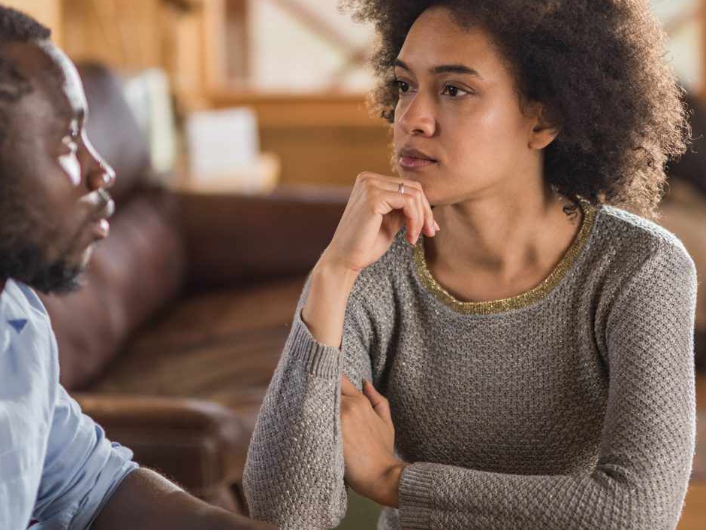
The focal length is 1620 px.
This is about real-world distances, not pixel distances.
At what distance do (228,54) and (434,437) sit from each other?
17.8 ft

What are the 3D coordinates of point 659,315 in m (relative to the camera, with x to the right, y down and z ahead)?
(0.31, 0.05, 1.64)

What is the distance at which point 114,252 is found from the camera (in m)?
3.56

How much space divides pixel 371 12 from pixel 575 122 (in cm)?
31

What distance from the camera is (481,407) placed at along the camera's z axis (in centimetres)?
173

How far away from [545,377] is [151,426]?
34.1 inches

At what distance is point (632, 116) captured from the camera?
1.80 meters

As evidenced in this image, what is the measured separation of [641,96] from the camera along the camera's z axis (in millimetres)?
1803

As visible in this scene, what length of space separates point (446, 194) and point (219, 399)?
1353 mm

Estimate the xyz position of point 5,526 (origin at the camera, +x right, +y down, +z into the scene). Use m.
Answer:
(-0.29, 0.22, 1.37)

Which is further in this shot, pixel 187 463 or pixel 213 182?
pixel 213 182

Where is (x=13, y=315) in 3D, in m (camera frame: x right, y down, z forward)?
(-0.28, 0.04, 1.38)

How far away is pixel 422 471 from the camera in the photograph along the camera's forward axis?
1.56m

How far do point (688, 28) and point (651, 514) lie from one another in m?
5.70

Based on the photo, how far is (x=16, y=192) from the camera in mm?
1241

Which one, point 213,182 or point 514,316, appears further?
point 213,182

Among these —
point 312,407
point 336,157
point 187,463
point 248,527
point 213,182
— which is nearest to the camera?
point 248,527

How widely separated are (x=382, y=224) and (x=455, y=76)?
0.58 ft

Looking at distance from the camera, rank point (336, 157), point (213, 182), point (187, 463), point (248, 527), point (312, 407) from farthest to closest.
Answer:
1. point (336, 157)
2. point (213, 182)
3. point (187, 463)
4. point (312, 407)
5. point (248, 527)

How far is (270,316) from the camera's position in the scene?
357 centimetres

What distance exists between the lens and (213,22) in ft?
19.9

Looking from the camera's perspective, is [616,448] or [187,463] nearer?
[616,448]

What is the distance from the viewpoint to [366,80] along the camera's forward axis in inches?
270
